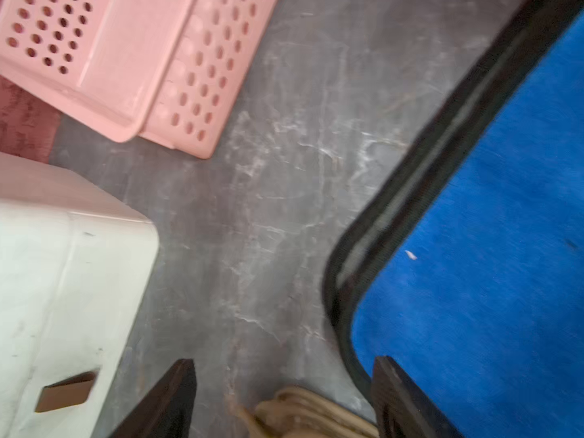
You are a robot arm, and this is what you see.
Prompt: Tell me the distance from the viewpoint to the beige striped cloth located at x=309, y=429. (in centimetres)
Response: Approximately 17.1 centimetres

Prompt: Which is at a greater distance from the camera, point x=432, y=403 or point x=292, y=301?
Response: Point x=292, y=301

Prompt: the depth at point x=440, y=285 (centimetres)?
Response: Approximately 16.9 centimetres

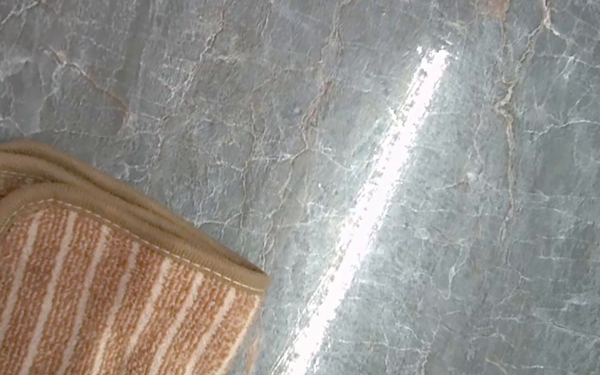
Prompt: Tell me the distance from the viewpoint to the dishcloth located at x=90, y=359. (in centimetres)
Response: Approximately 17.9 centimetres

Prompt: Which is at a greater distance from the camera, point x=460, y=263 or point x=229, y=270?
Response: Point x=460, y=263

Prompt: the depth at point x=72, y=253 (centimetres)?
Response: Approximately 16.9 centimetres

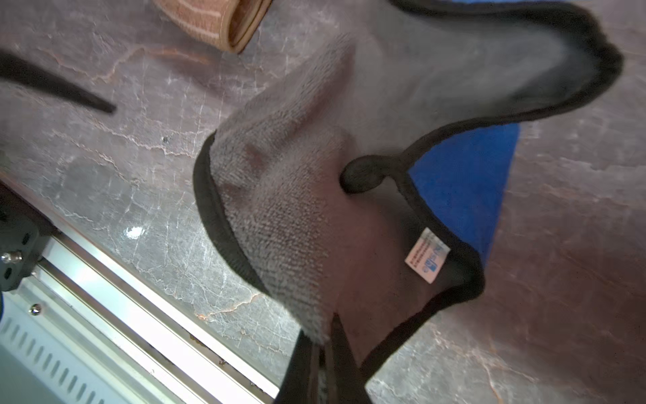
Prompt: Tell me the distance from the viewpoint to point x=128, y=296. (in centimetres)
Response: Approximately 20.7 centimetres

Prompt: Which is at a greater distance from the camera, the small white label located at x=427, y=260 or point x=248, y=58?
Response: Point x=248, y=58

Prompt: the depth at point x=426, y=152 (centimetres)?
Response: Approximately 17.9 centimetres

